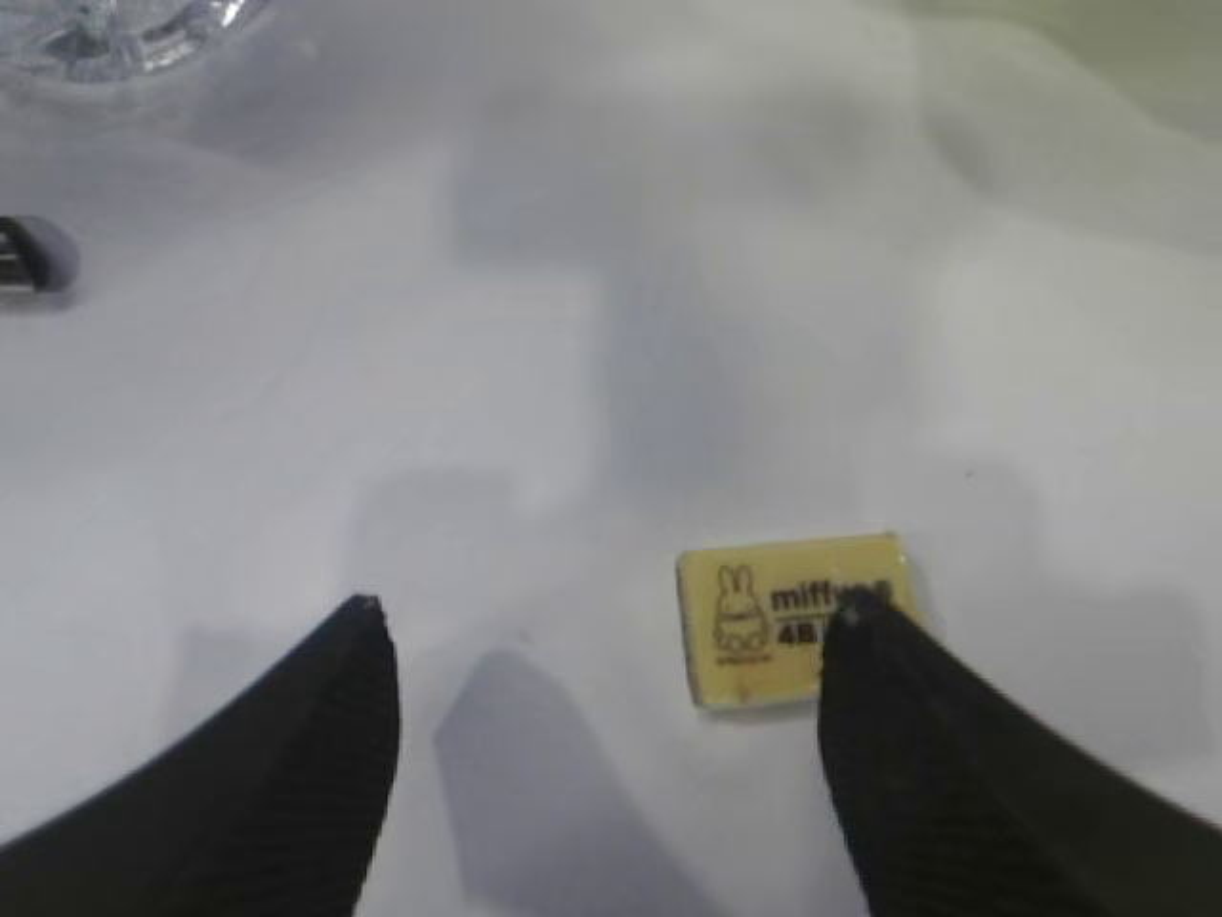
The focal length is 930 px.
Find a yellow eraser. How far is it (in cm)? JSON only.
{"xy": [793, 619], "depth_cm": 13.2}
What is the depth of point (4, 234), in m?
0.146
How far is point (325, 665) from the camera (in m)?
0.096
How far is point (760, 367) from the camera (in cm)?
15.5
